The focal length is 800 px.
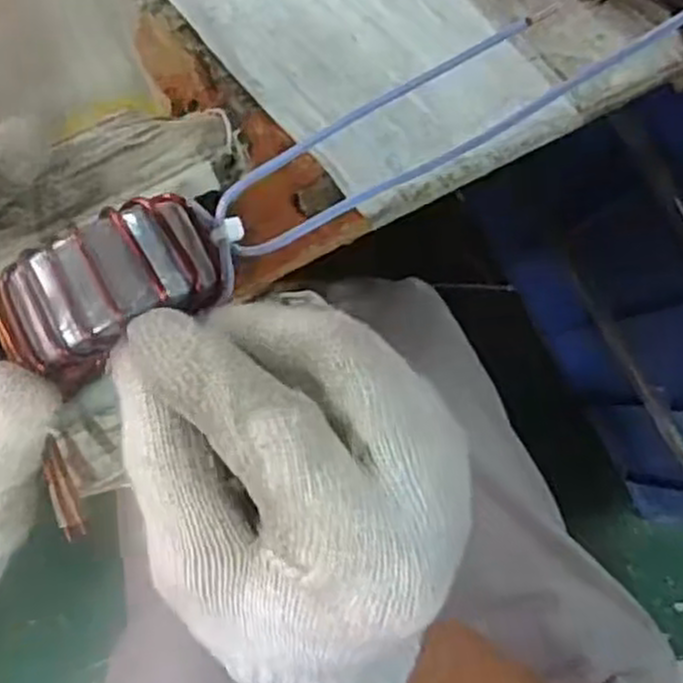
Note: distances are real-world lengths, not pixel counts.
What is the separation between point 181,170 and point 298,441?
11.4 cm

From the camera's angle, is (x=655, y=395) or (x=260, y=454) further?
(x=655, y=395)

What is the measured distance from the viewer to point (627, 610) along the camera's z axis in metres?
0.512

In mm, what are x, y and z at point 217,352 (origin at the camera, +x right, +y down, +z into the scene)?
(-32, 2, 198)

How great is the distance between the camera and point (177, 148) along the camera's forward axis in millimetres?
260

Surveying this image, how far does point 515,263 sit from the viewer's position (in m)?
1.142

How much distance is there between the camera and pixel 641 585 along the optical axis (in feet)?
4.107

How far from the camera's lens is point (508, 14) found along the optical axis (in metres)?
0.409

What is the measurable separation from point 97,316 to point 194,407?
39mm

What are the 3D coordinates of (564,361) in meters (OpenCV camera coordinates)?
(0.310, 0.022, 1.175)

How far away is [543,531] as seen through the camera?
19.78 inches

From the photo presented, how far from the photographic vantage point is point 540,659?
477 mm

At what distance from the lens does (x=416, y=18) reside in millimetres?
401

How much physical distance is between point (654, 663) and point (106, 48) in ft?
1.486

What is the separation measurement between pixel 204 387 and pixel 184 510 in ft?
0.131

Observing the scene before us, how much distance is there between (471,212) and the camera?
1.174 meters

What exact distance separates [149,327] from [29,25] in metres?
0.143

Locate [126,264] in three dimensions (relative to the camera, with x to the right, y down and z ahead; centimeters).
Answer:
(-5.8, -2.1, 20.6)

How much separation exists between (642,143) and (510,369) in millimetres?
670
